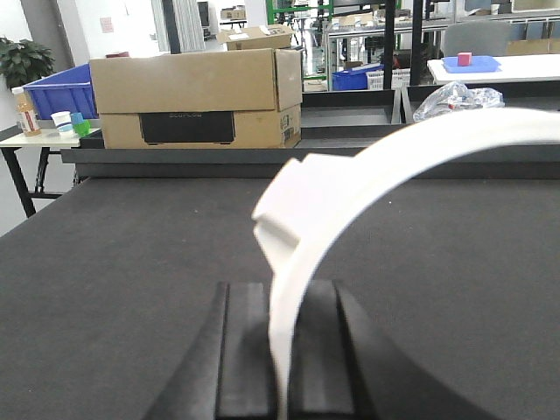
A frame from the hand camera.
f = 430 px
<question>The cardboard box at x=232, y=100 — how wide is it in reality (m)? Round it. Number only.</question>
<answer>0.2</answer>
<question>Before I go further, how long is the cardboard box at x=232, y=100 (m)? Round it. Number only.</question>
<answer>0.5</answer>
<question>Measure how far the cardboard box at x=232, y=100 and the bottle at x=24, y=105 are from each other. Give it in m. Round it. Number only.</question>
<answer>1.1</answer>
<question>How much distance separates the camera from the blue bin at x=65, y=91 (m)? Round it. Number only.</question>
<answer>1.7</answer>
